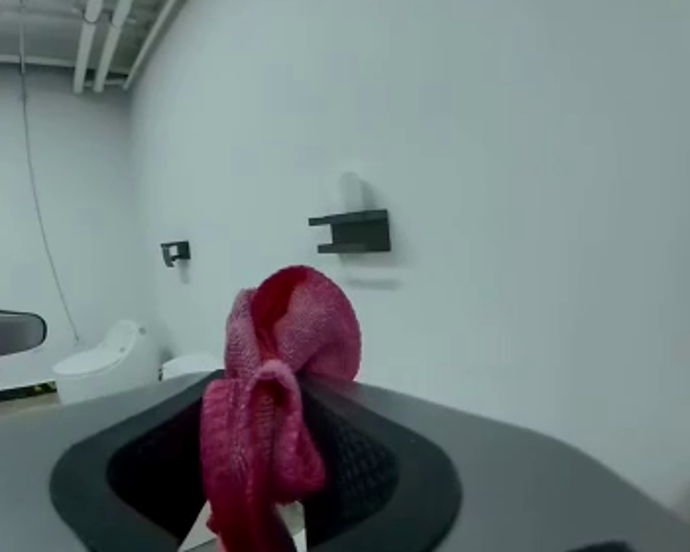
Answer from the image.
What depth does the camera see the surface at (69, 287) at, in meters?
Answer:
About 1.673 m
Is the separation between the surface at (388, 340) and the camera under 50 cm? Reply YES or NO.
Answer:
NO
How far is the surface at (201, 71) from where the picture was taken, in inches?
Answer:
About 41.1 in
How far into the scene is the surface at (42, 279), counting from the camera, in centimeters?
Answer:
About 150.8 cm
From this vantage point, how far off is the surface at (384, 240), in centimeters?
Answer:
About 67.3 cm
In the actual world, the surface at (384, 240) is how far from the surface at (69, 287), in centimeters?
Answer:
About 239.0 cm
